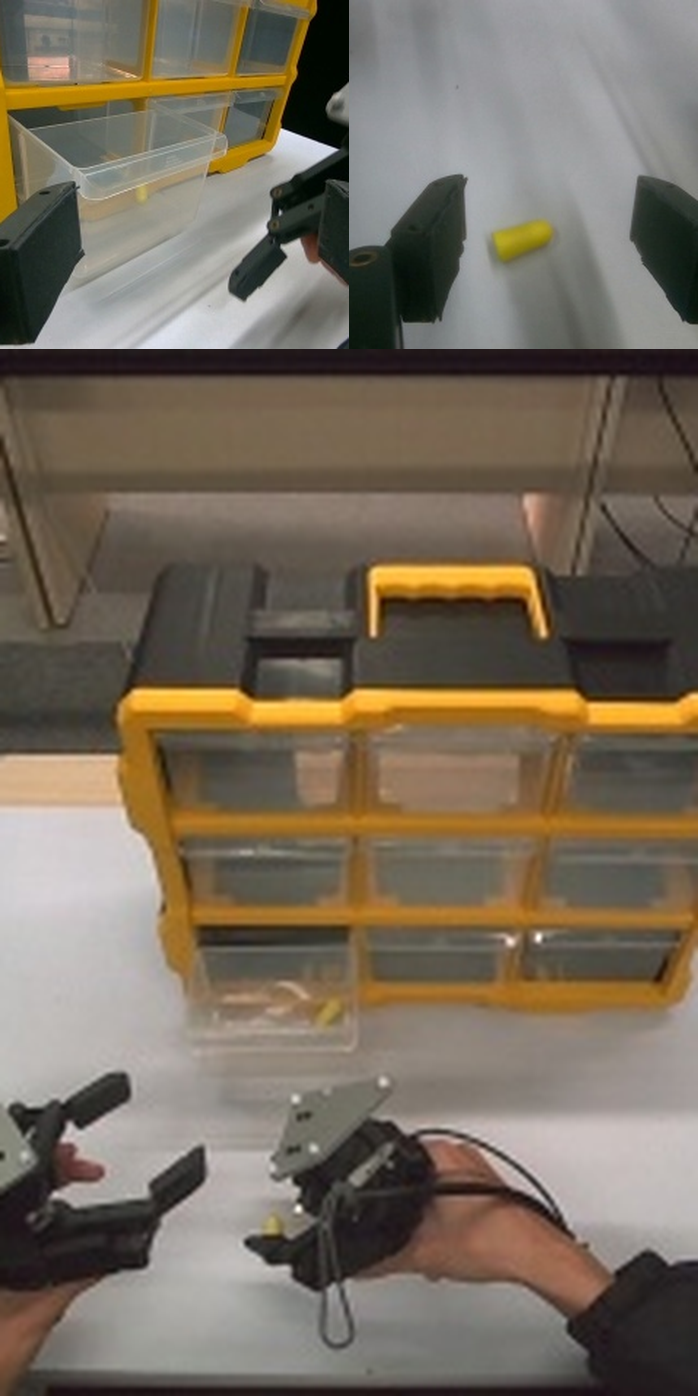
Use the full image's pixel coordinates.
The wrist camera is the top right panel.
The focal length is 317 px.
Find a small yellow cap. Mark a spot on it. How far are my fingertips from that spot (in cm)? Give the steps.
Where the fingertips would meet: at (545, 193), depth ≈ 11.2 cm
Small yellow cap: at (522, 240), depth ≈ 13.0 cm
Ahead = object depth - fingertip depth = 13.0 - 11.2 = 1.8 cm
Right of the fingertips ≈ -0.8 cm
Down from the fingertips ≈ 2.1 cm
Total distance = sqrt(ahead^2 + right^2 + down^2) = sqrt(1.8^2 + (-0.8)^2 + 2.1^2) = 2.9 cm
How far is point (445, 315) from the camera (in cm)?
12.3
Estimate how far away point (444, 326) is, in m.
0.121
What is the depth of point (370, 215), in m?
0.141
